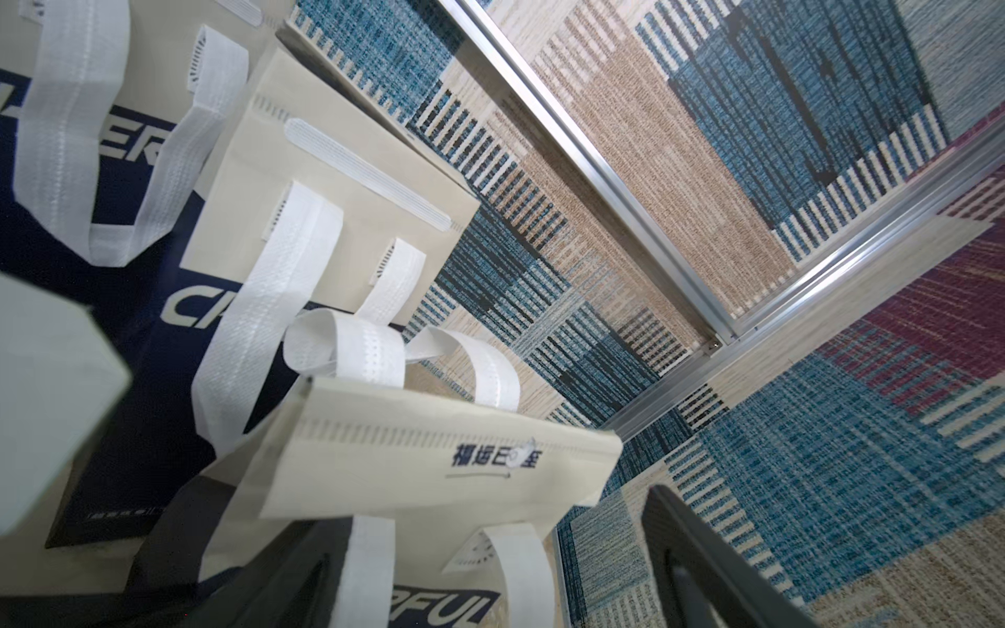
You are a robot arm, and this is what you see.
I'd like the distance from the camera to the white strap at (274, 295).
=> 6 in
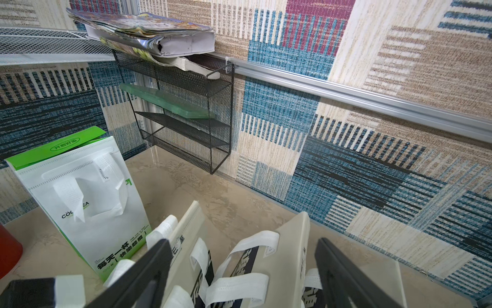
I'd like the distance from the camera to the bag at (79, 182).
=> 11 in
